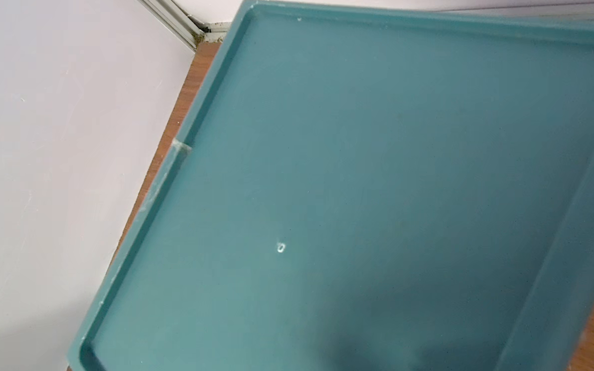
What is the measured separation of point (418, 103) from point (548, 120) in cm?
4.2

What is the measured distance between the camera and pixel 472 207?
107 millimetres

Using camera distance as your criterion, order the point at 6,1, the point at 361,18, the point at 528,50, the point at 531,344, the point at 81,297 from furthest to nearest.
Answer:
the point at 81,297 → the point at 6,1 → the point at 361,18 → the point at 528,50 → the point at 531,344

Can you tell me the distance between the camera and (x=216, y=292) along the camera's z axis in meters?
0.145

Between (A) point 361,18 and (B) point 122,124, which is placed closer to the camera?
(A) point 361,18

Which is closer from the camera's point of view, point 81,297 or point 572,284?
point 572,284

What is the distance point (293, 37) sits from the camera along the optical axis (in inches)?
7.00

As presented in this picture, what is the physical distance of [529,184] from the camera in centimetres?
10.1

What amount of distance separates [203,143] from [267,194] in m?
0.057

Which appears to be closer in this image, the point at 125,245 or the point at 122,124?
the point at 125,245

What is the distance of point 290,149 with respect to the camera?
6.04 inches

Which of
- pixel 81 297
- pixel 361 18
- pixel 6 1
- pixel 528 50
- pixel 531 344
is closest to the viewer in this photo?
pixel 531 344

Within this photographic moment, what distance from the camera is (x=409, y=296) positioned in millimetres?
106

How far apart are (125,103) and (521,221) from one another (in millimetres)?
648

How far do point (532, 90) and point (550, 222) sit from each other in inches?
1.64

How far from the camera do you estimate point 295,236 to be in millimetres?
136

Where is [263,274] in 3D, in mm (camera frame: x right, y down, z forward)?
(-14, 35, 137)

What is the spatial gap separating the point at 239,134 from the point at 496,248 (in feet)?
0.404

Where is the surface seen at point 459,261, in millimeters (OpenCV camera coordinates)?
(51, 22, 103)

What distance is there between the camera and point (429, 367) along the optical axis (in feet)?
0.314

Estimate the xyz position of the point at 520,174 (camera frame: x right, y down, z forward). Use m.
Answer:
(0.069, -0.003, 0.103)

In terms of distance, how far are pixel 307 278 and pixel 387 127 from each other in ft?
0.206

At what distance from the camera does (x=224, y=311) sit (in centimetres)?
13.9
